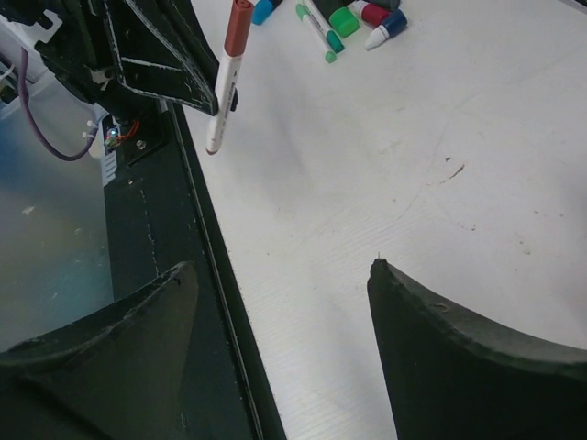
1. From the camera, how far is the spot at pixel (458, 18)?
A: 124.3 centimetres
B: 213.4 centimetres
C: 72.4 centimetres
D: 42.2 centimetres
D
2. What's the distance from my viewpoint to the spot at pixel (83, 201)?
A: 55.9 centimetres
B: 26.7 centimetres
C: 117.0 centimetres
A
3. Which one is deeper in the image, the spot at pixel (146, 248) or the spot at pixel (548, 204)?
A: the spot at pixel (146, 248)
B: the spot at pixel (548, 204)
A
